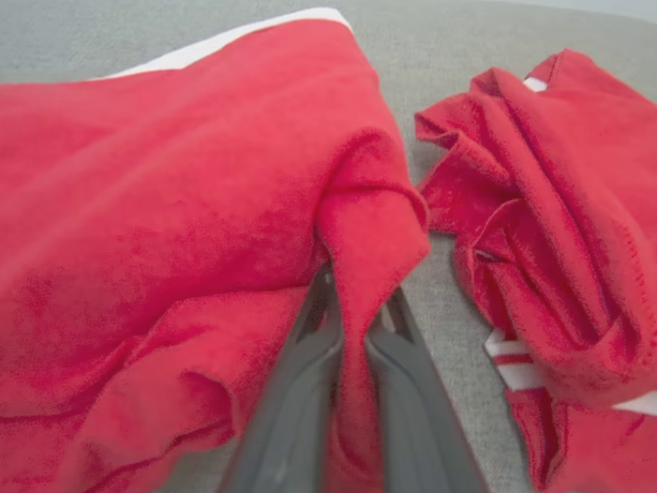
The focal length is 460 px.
I need to know if the point at x=631, y=251 is closer than 5.2 cm to the camera. Yes or no? No.
What's the depth of the point at x=188, y=26 in this frame? (Unit: centimeters) 27
Let me know how far beyond the point at x=422, y=291 the point at x=599, y=91 sits along the viewing direction. (Unit: centimeters) 4
Compare the depth of the point at x=76, y=7 and the point at x=471, y=331; which is closer to the camera? point at x=471, y=331
Let me know the depth of the point at x=380, y=2. (Unit: centimeters) 32
Estimate the real-world distance between the point at x=188, y=26 and the point at x=631, y=251. (Unit: centimeters) 27
The point at x=76, y=7 from the point at x=422, y=291, distance? (Unit: centimeters) 28
